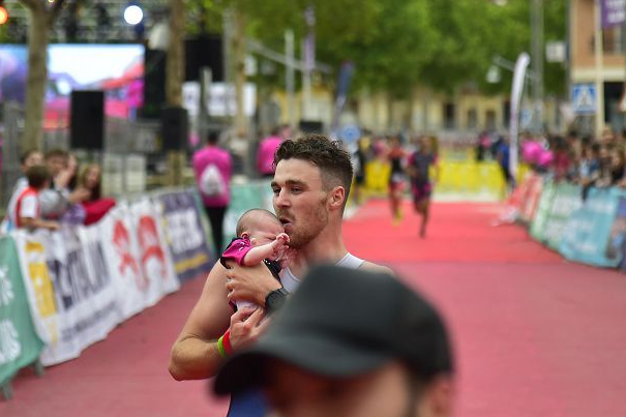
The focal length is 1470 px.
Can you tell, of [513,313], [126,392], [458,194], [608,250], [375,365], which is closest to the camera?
[375,365]

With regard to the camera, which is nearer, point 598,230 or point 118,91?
point 598,230

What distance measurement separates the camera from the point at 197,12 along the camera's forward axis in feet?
146

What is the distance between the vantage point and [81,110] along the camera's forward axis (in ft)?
65.1

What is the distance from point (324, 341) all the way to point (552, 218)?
2637 centimetres

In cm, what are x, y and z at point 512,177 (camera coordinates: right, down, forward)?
(587, -91, 4332)

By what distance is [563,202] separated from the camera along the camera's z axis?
26.9 metres

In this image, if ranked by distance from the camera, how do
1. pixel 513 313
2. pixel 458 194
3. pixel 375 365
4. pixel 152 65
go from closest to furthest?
pixel 375 365 < pixel 513 313 < pixel 152 65 < pixel 458 194

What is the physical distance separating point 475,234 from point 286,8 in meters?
27.0

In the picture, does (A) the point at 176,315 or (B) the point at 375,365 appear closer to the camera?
(B) the point at 375,365

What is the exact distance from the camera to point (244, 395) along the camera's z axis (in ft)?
13.6

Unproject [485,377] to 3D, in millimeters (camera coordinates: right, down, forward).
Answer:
(1504, 1468, 12806)

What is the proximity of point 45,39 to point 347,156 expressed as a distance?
21.1 m

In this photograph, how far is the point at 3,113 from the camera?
21307mm

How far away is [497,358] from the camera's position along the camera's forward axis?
13.9 metres

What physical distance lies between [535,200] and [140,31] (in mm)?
9319

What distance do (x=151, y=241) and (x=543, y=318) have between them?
5.28m

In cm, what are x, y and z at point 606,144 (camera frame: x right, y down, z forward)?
(499, -109, 2507)

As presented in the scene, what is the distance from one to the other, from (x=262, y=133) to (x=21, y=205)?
111 feet

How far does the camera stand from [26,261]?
12719 millimetres

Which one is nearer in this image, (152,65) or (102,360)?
(102,360)

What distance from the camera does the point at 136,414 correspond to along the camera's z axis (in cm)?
1128

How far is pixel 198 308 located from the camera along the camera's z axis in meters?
4.36
